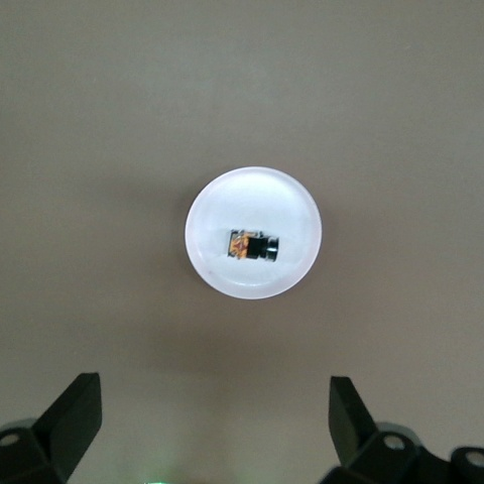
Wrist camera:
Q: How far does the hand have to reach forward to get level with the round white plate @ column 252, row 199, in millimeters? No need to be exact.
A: Something like 372 mm.
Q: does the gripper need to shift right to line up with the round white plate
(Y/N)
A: Y
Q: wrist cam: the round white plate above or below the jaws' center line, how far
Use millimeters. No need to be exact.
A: Approximately 77 mm up.
